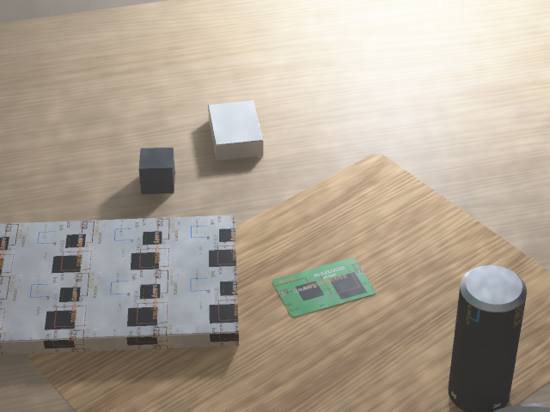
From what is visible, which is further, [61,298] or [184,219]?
[184,219]

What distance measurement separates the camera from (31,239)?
4.085 feet

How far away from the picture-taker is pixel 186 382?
3.693 ft

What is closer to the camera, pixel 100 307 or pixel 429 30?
pixel 100 307

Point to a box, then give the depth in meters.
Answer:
(235, 130), 1.367 meters

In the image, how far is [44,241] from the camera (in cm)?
124.2

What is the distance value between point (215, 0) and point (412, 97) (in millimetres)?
313

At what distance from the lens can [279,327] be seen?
1.175m

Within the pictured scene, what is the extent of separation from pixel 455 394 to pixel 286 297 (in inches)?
7.76

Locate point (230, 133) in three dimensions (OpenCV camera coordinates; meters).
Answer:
(-0.047, -0.077, 1.364)

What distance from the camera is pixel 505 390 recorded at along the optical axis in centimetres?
107.7

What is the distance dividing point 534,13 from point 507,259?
0.455 meters

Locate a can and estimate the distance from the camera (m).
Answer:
(485, 338), 1.027 m

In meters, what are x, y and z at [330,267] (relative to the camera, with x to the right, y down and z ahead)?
(0.053, 0.059, 1.235)

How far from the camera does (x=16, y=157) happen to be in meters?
1.371

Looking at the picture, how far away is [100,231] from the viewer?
125.3cm

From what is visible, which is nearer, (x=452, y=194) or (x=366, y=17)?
(x=452, y=194)

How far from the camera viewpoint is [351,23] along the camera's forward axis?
156.6 cm

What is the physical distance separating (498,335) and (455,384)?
0.267ft
